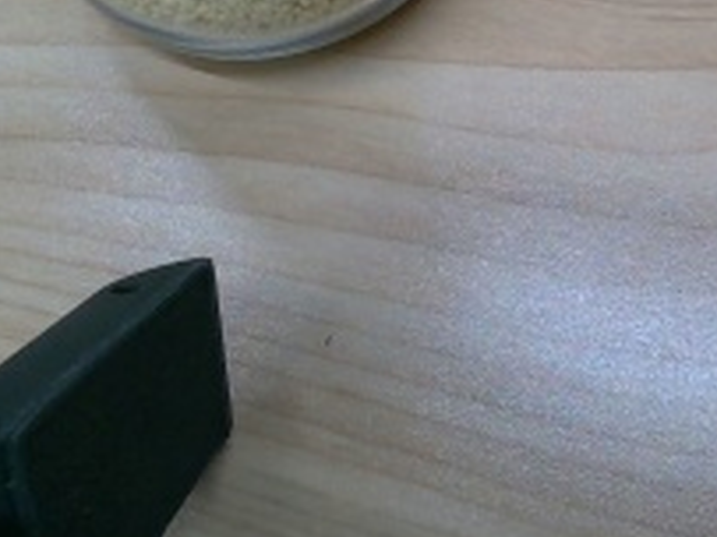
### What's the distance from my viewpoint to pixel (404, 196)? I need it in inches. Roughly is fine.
4 in

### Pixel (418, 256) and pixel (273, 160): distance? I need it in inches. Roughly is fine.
1 in

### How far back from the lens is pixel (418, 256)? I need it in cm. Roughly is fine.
9 cm

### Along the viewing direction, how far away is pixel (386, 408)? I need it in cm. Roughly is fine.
8 cm

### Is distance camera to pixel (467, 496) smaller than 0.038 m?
no

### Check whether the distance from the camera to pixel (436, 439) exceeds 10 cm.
no

